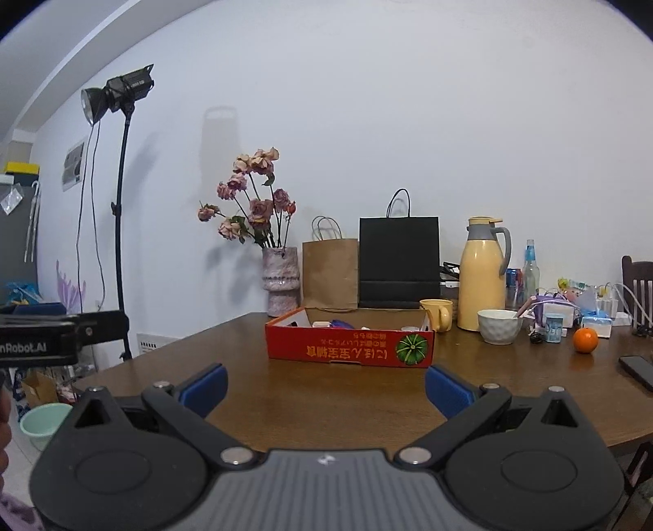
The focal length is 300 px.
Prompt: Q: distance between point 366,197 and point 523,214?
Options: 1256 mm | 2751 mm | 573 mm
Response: 573 mm

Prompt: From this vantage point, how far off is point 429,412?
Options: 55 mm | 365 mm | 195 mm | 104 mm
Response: 365 mm

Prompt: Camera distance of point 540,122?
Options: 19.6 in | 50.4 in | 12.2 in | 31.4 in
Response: 31.4 in

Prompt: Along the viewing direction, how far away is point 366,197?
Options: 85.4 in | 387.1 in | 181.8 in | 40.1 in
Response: 40.1 in

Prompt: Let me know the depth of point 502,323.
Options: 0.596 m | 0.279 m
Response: 0.596 m

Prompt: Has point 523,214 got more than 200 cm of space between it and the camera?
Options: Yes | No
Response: No

